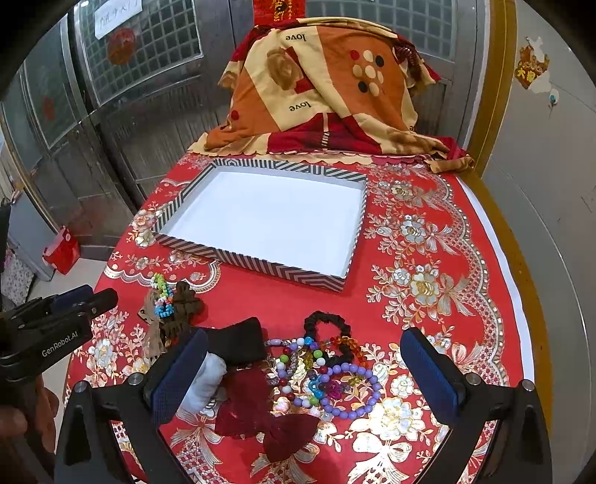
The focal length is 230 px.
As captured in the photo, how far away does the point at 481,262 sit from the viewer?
0.302 meters

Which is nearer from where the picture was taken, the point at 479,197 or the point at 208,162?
the point at 479,197

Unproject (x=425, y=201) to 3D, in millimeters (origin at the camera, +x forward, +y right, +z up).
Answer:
(391, 246, 123)

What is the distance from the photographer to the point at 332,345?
0.253 meters

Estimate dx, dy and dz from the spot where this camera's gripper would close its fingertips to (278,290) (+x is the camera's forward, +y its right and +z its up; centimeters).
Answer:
(17.1, -3.0, 0.2)

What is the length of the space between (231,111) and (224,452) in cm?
72.7

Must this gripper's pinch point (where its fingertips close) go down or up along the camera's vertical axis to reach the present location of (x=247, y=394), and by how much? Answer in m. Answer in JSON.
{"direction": "down", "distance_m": 0.098}

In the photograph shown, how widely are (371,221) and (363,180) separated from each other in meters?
0.088

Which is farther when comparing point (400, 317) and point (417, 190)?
point (417, 190)

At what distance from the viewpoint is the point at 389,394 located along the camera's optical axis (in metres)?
0.213

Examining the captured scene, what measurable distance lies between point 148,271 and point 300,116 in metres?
0.511

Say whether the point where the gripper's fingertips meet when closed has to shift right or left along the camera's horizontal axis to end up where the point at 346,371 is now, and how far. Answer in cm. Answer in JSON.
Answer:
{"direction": "right", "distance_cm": 5.0}

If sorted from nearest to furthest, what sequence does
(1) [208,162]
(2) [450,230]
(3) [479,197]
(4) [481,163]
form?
1. (2) [450,230]
2. (3) [479,197]
3. (1) [208,162]
4. (4) [481,163]

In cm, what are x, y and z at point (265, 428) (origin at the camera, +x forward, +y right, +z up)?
(18.7, -3.5, -16.6)

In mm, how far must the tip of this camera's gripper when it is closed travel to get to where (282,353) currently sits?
141

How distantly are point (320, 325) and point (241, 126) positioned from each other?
1.804 feet

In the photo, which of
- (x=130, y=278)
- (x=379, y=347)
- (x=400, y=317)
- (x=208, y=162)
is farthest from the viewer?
(x=208, y=162)

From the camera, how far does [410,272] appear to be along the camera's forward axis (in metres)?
0.303

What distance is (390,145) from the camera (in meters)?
0.478

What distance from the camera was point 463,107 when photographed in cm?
51.3

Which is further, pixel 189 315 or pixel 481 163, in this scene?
pixel 481 163

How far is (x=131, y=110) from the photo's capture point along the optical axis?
2.055 feet

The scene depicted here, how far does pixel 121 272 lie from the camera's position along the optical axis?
1.087ft

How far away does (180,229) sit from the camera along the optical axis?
37.6 cm

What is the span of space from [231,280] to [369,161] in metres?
0.398

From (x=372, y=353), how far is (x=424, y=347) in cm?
17.5

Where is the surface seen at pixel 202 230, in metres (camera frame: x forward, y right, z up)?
(0.370, -0.170, 0.059)
